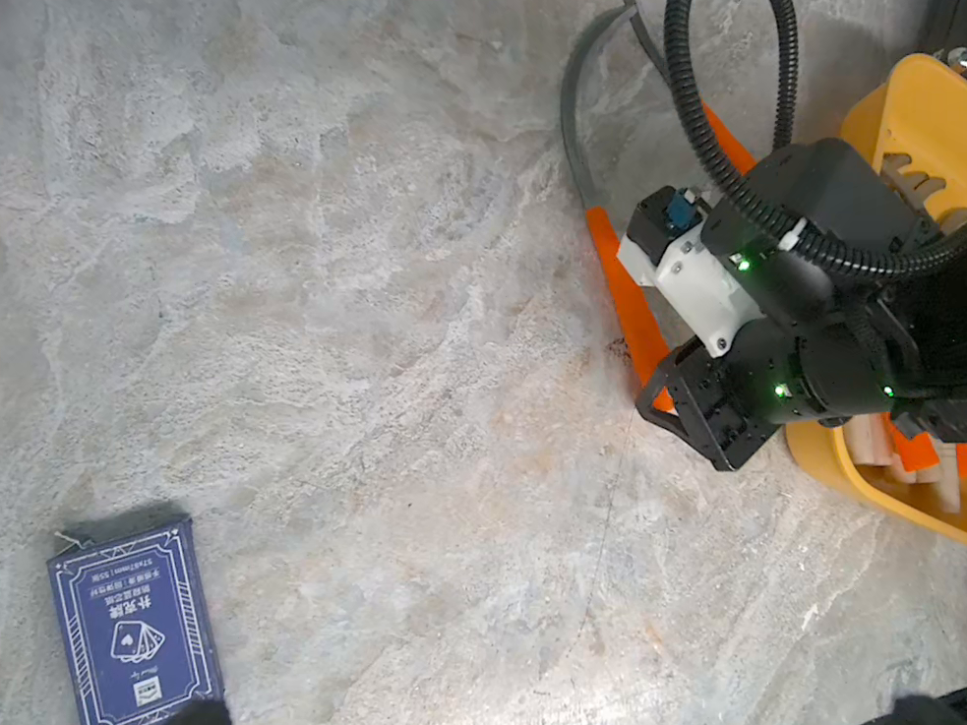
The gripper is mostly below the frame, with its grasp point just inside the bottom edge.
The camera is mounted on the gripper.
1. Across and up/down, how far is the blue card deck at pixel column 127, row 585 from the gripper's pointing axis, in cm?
Left 21.3 centimetres / down 16.0 centimetres
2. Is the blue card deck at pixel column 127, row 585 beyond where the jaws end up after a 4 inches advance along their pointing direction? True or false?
True
